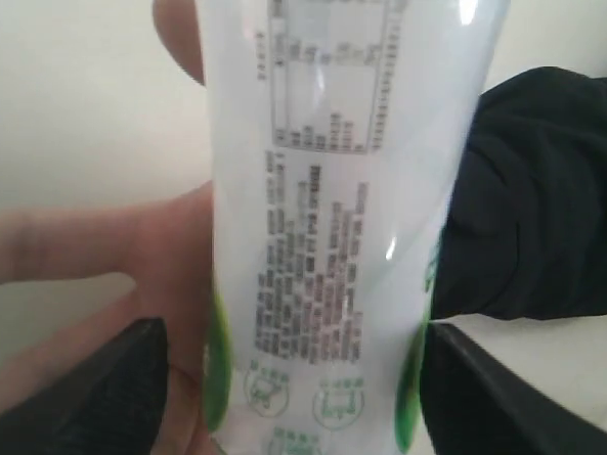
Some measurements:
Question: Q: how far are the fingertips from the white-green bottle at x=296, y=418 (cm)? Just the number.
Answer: 1.9

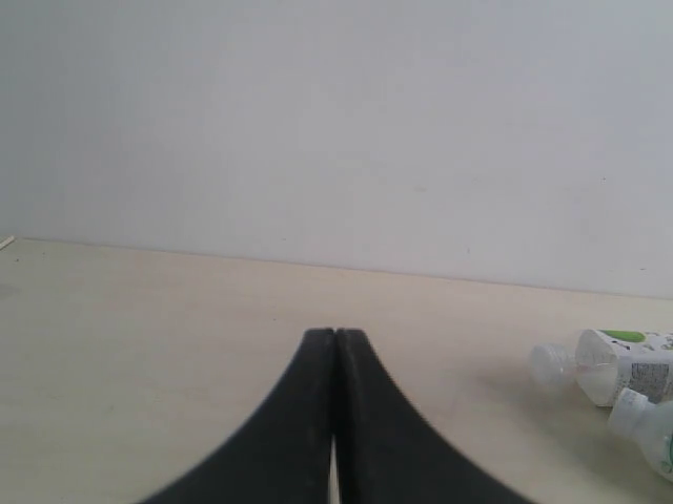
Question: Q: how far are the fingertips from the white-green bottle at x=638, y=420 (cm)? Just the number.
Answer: 40.0

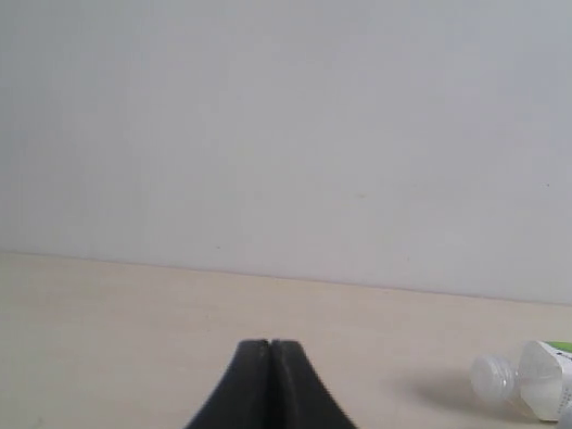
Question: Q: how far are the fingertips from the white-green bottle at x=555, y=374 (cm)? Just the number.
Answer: 44.5

